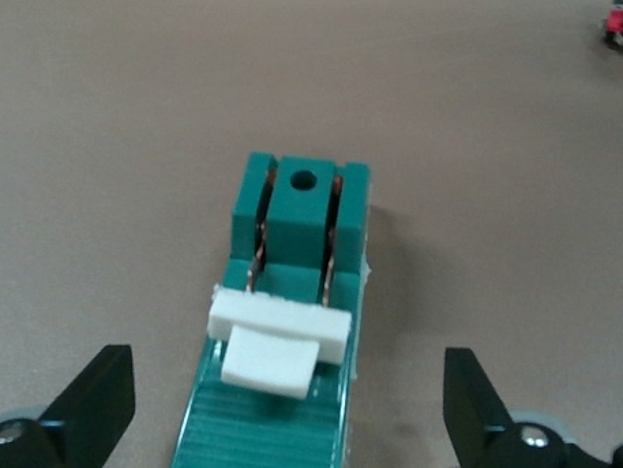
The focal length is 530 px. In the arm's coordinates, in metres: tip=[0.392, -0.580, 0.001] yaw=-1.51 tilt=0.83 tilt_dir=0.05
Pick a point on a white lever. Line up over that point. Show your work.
White lever: at (274, 337)
Where the gripper would land: (288, 377)
Error right in the picture ≈ -0.002 m
Error up in the picture ≈ -0.003 m
Picture right, in the arm's axes = (cos(yaw), sin(yaw)) = (cos(-1.51), sin(-1.51)) = (0.061, -0.998)
Picture up, in the arm's axes = (-sin(yaw), cos(yaw)) = (0.998, 0.061)
Move = error right × picture right + error up × picture up = -0.002 × (0.061, -0.998) + (-0.003) × (0.998, 0.061) = (-0.003, 0.002) m
Target = tip + move = (0.392, -0.580) + (-0.003, 0.002) = (0.389, -0.578) m
Length of the move = √((-0.003)² + 0.002²) = 0.004 m
Lined up already (within 0.02 m)? 0.004 < 0.02, so yes
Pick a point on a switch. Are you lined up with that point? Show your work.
Switch: at (292, 228)
Where the gripper would land: (288, 377)
Error right in the picture ≈ 0.002 m
Error up in the picture ≈ 0.032 m
Picture right, in the arm's axes = (cos(yaw), sin(yaw)) = (cos(-1.51), sin(-1.51)) = (0.061, -0.998)
Picture up, in the arm's axes = (-sin(yaw), cos(yaw)) = (0.998, 0.061)
Move = error right × picture right + error up × picture up = 0.002 × (0.061, -0.998) + 0.032 × (0.998, 0.061) = (0.032, 0.000) m
Target = tip + move = (0.392, -0.580) + (0.032, 0.000) = (0.424, -0.580) m
Length of the move = √(0.032² + 0.000²) = 0.032 m
Lined up (within 0.02 m)? 0.032 ≥ 0.02, so no
